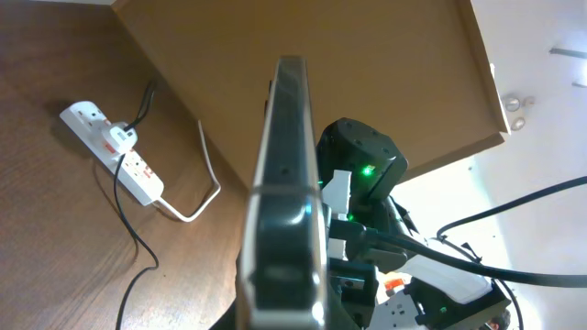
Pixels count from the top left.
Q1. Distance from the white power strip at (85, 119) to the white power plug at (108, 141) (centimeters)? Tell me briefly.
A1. 6.2cm or so.

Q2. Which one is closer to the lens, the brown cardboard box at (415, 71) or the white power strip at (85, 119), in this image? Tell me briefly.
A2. Going with the white power strip.

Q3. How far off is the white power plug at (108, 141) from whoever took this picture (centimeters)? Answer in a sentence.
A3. It's about 47.7cm away.

